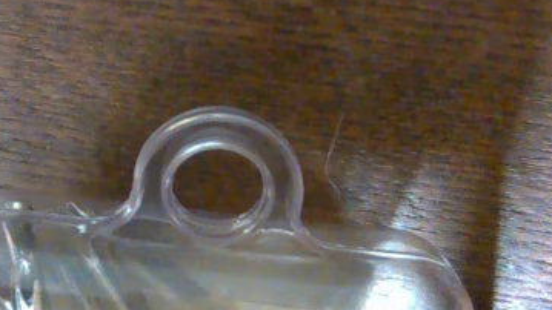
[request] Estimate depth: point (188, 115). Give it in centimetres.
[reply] 7.8 cm
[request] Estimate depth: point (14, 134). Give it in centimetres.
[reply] 7.9 cm
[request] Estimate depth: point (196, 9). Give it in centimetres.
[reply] 7.2 cm
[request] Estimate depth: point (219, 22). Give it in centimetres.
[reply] 7.3 cm
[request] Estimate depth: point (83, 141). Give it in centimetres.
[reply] 8.0 cm
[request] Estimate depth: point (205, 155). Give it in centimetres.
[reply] 8.1 cm
